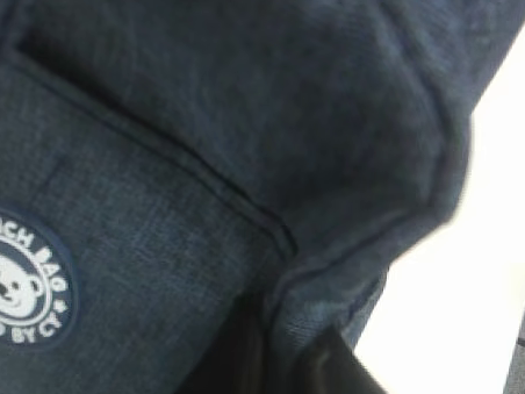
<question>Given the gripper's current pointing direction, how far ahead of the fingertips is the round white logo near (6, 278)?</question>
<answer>The round white logo near (6, 278) is 1.5 cm ahead.</answer>
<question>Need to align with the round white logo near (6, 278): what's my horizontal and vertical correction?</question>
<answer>Move 6.3 cm left and 0.6 cm up.</answer>
